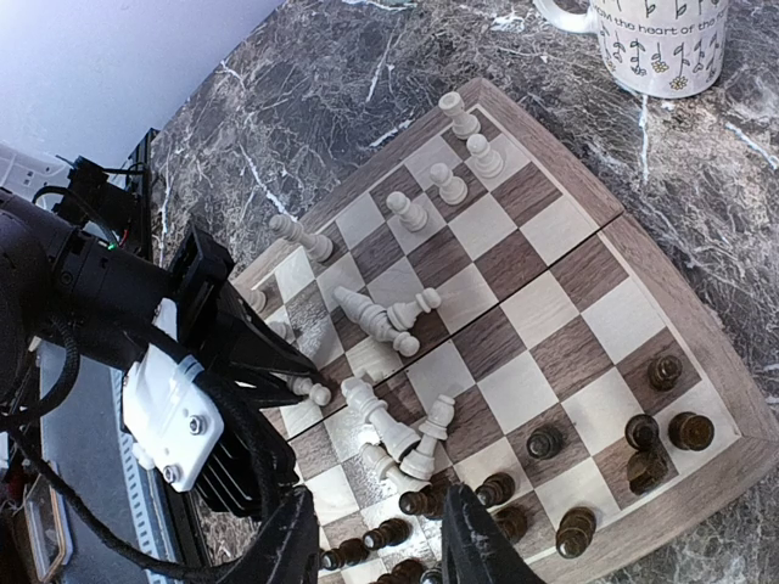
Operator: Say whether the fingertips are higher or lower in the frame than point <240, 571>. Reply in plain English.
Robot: In the frame, the fingertips appear higher than point <240, 571>.
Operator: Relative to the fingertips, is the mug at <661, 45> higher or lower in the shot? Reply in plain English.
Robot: The mug at <661, 45> is higher in the shot.
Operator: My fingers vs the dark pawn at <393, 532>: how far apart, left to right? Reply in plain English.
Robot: Laterally, the dark pawn at <393, 532> lies away from the gripper tips by 0.7 cm right.
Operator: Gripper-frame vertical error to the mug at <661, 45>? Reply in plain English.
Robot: For the arm to point straight at the mug at <661, 45>, its up/down shift in the tool frame is 13.8 cm up.
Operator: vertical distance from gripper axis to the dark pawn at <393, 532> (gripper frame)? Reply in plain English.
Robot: According to the wrist camera, the dark pawn at <393, 532> sits relative to the claw's center line at 10.2 cm down.
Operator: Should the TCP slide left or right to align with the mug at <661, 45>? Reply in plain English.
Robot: The side of the gripper that the mug at <661, 45> is on is the right.
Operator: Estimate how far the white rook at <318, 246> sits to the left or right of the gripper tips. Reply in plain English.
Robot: Measured sideways from the fingers, the position of the white rook at <318, 246> is 4.0 cm left.
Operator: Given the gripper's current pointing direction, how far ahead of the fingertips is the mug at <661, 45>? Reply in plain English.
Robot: In the gripper's forward direction, the gap from the tips to the mug at <661, 45> measures 14.2 cm.
